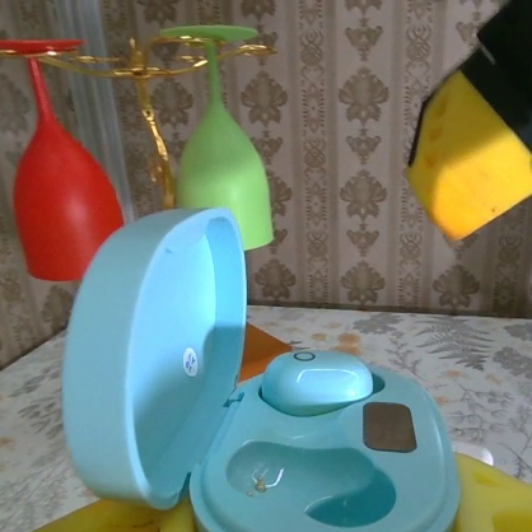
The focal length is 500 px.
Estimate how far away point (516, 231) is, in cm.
69.9
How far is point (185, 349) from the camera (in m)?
0.086
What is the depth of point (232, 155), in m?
0.398
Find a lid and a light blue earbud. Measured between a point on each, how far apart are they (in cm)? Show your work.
Lid: pixel (155, 331), depth ≈ 7.4 cm
Light blue earbud: pixel (306, 382), depth ≈ 8.8 cm
Difference across the image ≈ 2.4 cm
Depth difference = 8.8 - 7.4 = 1.4 cm
Distance = sqrt(difference across the image^2 + depth difference^2) = sqrt(2.4^2 + 1.4^2) = 2.8 cm
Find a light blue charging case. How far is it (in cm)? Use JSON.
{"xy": [317, 470], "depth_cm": 7.6}
